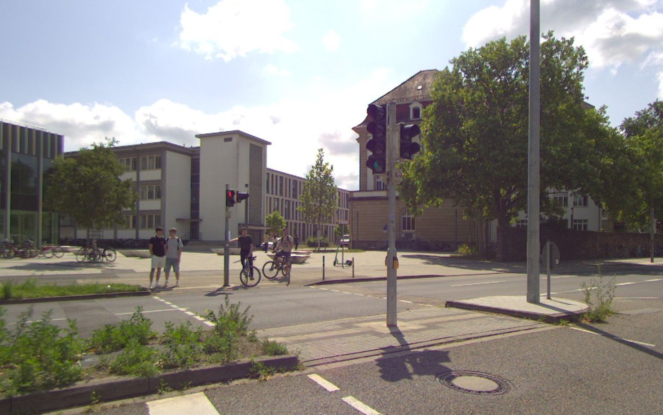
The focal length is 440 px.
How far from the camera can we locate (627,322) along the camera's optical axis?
712cm

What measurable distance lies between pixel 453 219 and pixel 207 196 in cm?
2796

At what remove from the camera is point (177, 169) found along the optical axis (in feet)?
170

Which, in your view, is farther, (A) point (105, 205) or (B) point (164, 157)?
(B) point (164, 157)

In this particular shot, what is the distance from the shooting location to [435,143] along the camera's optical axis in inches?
1303

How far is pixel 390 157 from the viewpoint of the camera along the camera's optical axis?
722cm

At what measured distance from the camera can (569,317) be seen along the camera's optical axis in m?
7.38

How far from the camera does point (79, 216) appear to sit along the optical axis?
21472mm

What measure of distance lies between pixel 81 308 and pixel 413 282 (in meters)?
9.94

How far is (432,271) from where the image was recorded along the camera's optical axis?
64.6ft

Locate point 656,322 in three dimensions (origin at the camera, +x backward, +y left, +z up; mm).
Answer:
(-7149, -5443, -1848)

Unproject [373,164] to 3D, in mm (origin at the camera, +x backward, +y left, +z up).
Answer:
(-7250, -695, 673)

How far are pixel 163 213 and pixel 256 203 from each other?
35.6 feet

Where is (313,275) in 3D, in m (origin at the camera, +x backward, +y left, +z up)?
(-16.42, 0.66, -2.46)

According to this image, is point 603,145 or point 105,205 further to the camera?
point 603,145

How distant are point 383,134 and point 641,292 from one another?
905 centimetres

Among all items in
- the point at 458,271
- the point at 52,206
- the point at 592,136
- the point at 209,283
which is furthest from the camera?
the point at 592,136

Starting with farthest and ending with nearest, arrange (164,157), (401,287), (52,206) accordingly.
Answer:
(164,157), (52,206), (401,287)

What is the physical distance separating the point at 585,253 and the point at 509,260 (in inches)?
504

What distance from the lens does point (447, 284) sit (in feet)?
45.0

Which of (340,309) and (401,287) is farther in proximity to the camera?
(401,287)

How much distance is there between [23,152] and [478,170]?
122 feet

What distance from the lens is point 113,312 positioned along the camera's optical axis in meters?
8.40
